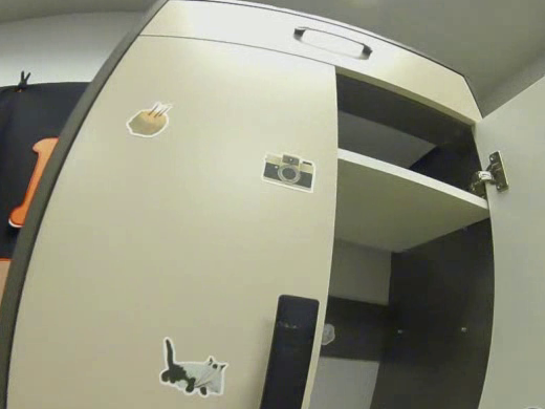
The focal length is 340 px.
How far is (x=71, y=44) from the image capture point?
1.32 meters

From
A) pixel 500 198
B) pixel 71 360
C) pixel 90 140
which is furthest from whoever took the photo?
pixel 500 198

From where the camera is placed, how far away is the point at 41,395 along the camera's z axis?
17.7 centimetres

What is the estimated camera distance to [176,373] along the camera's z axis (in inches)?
8.51

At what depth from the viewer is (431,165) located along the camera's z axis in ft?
1.88

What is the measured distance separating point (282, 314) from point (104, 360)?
5.70 inches

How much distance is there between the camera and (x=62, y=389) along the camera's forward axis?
185 millimetres

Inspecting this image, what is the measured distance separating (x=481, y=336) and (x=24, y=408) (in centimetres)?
52.5

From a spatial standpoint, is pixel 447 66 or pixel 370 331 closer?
pixel 447 66

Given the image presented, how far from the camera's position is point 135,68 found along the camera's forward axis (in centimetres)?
34.0

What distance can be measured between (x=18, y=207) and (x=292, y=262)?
2.563ft

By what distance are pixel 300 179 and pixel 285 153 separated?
34 mm

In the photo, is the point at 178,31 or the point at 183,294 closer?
the point at 183,294

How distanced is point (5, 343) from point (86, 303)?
0.09m

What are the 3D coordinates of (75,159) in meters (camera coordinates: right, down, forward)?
(-0.178, -0.056, 0.273)

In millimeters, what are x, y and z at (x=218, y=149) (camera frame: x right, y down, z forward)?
(-49, -60, 309)

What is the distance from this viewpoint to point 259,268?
268 millimetres

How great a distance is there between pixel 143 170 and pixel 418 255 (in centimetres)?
49.7

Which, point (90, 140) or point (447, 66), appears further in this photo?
point (447, 66)

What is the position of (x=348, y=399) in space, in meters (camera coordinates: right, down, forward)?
(0.167, 0.421, 0.547)

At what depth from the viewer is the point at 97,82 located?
32.2 cm

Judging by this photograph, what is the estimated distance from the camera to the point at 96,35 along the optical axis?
1.41 metres

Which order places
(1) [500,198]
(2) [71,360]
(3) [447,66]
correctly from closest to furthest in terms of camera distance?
(2) [71,360] < (1) [500,198] < (3) [447,66]
